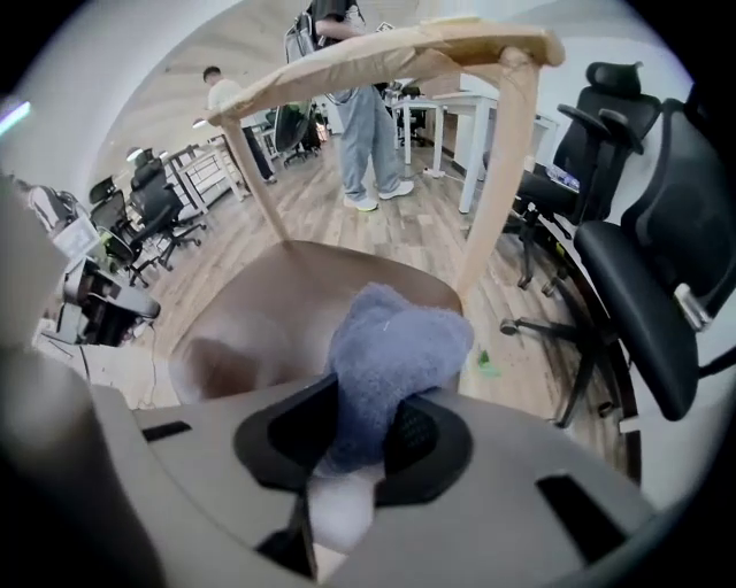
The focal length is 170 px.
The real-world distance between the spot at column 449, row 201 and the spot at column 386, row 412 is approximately 1492 mm.
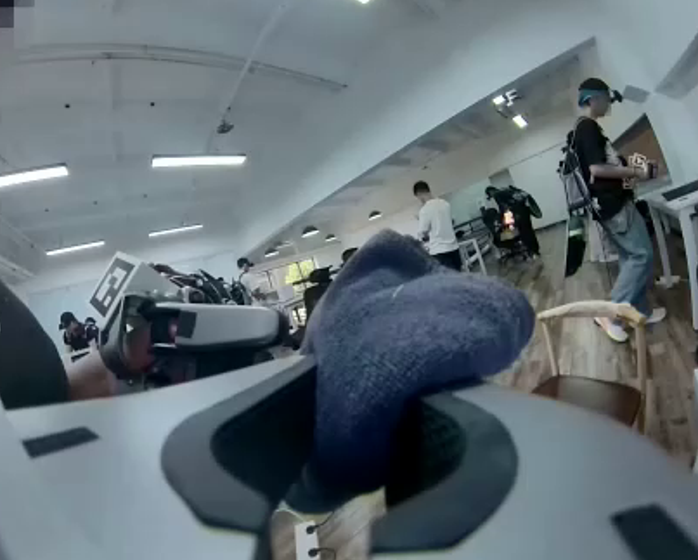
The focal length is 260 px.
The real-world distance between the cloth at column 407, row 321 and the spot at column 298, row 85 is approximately 3774 mm.
